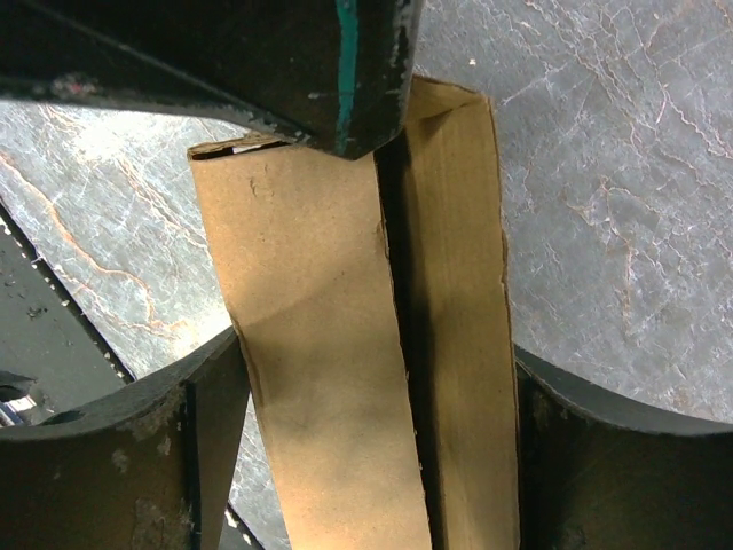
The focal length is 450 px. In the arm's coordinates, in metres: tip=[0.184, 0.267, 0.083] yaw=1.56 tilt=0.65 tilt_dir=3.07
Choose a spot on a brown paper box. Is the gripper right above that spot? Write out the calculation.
Brown paper box: at (291, 212)
Spot straight below the gripper: (357, 330)
Offset right in the image ≈ -0.016 m
Offset up in the image ≈ 0.043 m
Image right, in the arm's axes = (cos(yaw), sin(yaw)) = (cos(1.56), sin(1.56)) = (0.011, 1.000)
Image up, in the arm's axes = (-sin(yaw), cos(yaw)) = (-1.000, 0.011)
Move = offset right · image right + offset up · image up = -0.016 · (0.011, 1.000) + 0.043 · (-1.000, 0.011) = (-0.043, -0.016) m
New position = tip + move = (0.184, 0.267) + (-0.043, -0.016) = (0.141, 0.251) m
Distance to move = √((-0.043)² + (-0.016)²) = 0.046 m
Lined up (within 0.02 m)? 0.046 ≥ 0.02, so no
